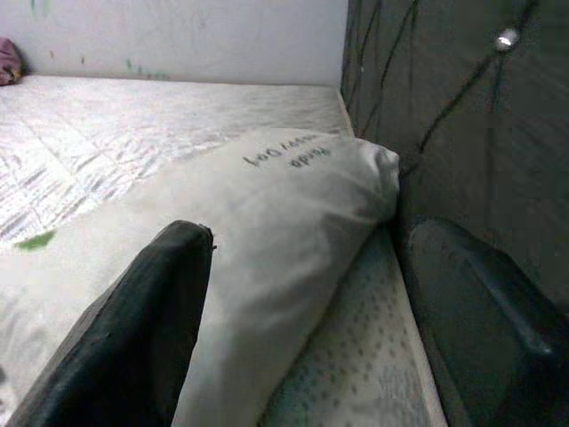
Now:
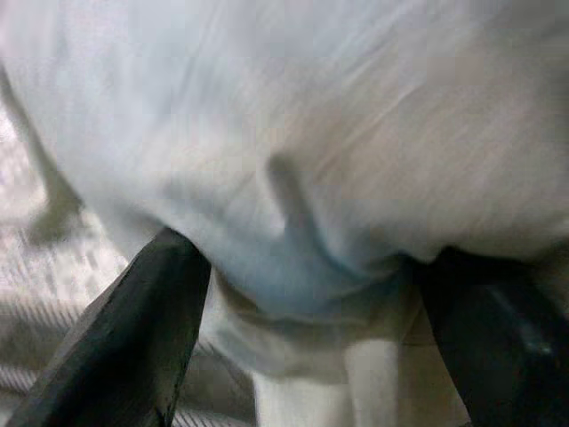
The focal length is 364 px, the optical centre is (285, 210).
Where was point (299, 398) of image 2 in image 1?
out of view
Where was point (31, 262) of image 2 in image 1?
out of view
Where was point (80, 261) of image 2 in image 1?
out of view
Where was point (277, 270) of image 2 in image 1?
out of view
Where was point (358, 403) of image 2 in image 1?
out of view
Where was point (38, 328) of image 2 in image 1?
out of view
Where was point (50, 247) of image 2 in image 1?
out of view
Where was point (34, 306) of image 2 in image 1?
out of view
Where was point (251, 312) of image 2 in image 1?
out of view
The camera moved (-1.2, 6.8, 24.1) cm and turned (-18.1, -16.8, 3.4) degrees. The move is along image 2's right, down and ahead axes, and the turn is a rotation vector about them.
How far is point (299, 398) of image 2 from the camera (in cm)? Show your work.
Match in image 1: out of view, so can't triangulate
Estimated depth ~ 11.9 cm
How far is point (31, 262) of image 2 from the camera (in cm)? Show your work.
Match in image 1: out of view, so can't triangulate
Estimated depth ~ 24.9 cm
